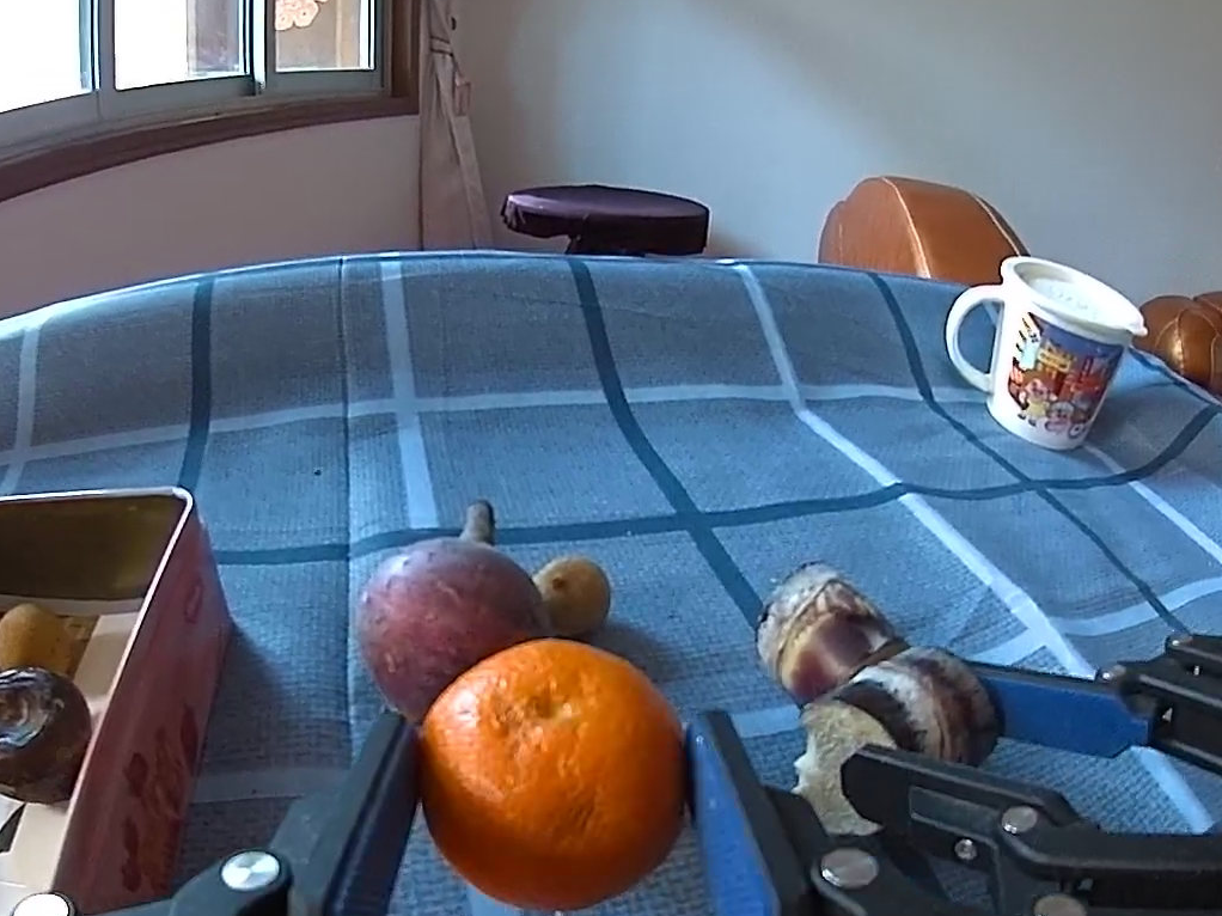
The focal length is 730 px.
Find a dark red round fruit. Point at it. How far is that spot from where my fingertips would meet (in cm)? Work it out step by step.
Where the fingertips would meet: at (549, 736), depth ≈ 13.1 cm
Dark red round fruit: at (441, 604), depth ≈ 17.0 cm
Ahead = object depth − fingertip depth = 17.0 − 13.1 = 3.9 cm
Right of the fingertips ≈ -2.5 cm
Down from the fingertips ≈ -2.1 cm
Distance = √(ahead² + right² + down²) = √(3.9² + (-2.5)² + (-2.1)²) = 5.1 cm
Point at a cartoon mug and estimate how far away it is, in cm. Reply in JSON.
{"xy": [1065, 329], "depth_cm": 32.2}
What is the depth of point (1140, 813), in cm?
15.9
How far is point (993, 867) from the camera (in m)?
0.103
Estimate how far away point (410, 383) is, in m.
0.347
